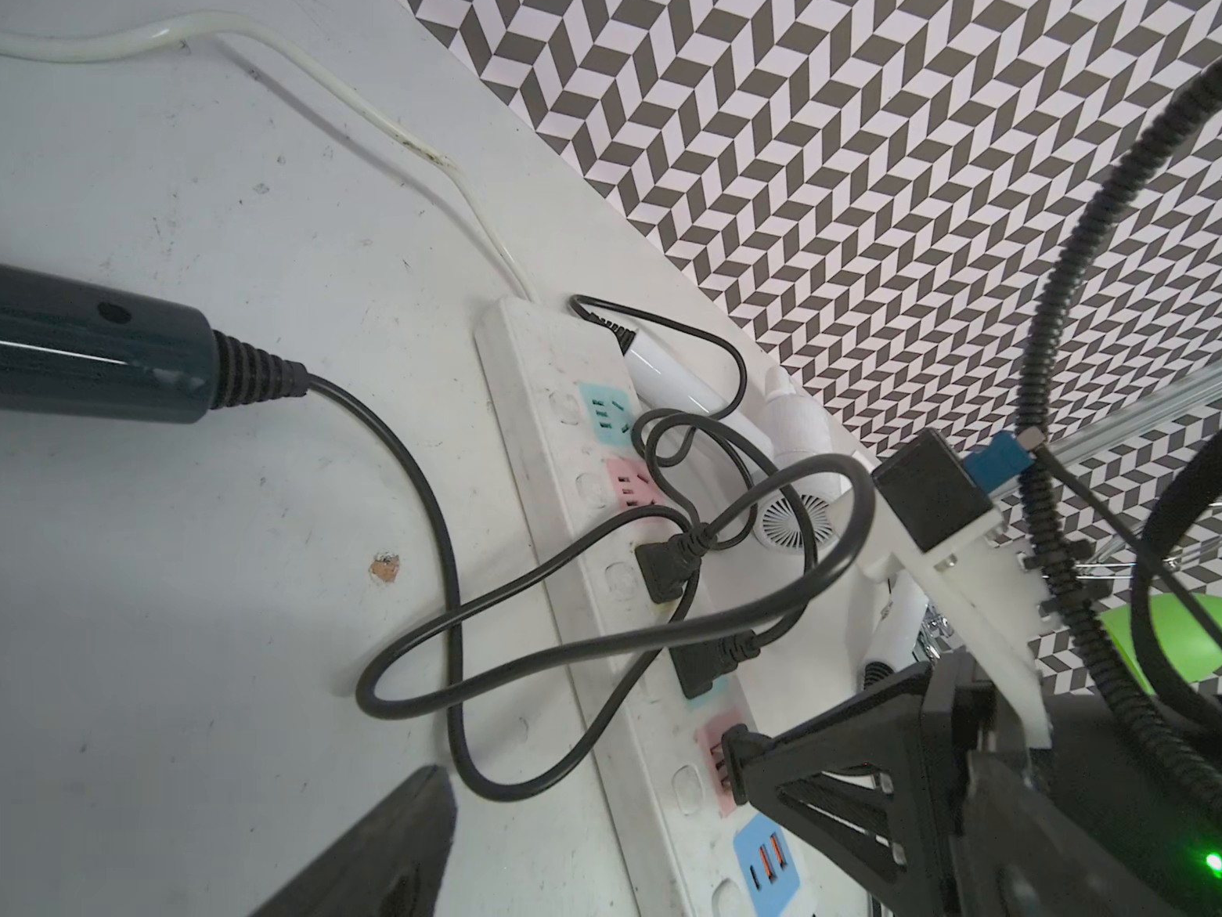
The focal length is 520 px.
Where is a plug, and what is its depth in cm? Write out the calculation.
Pixel: (702, 660)
Edge pixels: (676, 674), (758, 654)
Span in the image = sqrt((758 - 676)^2 + (674 - 654)^2) = 84 px
Actual span ≈ 3.8 cm
Distance from the camera = focal length * actual span / span in the image = 520 * 3.8 / 84 = 23.5 cm
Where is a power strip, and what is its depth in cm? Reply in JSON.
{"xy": [708, 856], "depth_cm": 21.1}
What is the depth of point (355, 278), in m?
0.244
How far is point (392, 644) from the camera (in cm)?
18.3
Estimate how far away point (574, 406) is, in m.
0.278
